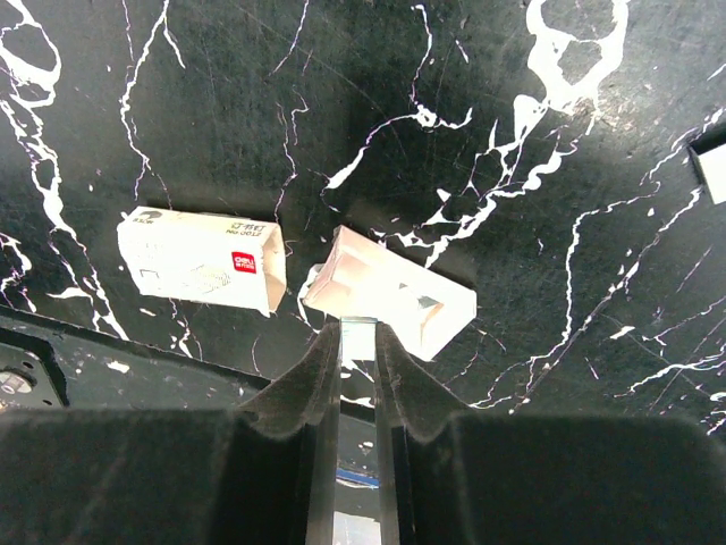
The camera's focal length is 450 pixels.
* **the open tray near (391, 290) camera depth:** 157 mm
* **range to the surface at (93, 211):** 172 mm
* **the surface at (624, 342) observed depth:** 167 mm
* **farther from lens, the surface at (5, 172) or the surface at (402, 58):** the surface at (5, 172)
* **camera-to-thin silvery strip near (359, 340) distance:** 155 mm
* **distance camera to the surface at (371, 184):** 143 mm
* **camera-to-surface at (594, 296) distance:** 156 mm
* **depth to the surface at (234, 256):** 149 mm
